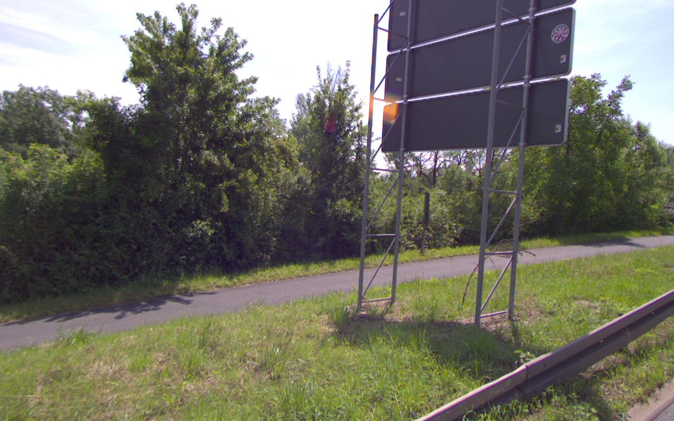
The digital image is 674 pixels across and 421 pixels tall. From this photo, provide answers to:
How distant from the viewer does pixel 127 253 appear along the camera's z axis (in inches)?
415

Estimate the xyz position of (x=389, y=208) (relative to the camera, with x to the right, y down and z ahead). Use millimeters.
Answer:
(1779, -70, 16759)

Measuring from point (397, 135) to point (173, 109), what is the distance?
6.84m

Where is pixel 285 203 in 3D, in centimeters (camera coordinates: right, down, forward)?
(-144, -19, 1370)

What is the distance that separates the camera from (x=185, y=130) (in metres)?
12.7

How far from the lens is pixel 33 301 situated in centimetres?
928

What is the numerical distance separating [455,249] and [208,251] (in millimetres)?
7846

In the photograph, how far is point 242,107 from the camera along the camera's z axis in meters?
13.5

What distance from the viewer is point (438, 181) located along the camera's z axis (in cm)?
2104

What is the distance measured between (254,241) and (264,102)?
361cm

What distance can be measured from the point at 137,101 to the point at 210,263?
4.07 m

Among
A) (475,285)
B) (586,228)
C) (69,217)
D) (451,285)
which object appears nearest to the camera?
(475,285)

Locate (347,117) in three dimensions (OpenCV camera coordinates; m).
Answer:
(0.34, -2.90, 16.02)

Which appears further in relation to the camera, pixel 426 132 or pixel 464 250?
pixel 464 250

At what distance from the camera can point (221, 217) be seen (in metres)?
12.8

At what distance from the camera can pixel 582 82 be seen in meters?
21.5

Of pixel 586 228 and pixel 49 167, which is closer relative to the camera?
pixel 49 167

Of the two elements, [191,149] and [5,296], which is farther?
[191,149]

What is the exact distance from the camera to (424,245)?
1573 cm

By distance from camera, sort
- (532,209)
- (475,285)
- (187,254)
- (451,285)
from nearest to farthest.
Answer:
(475,285)
(451,285)
(187,254)
(532,209)

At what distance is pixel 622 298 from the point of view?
7338mm

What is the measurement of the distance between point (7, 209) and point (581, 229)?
22315 mm

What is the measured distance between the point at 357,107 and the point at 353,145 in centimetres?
118
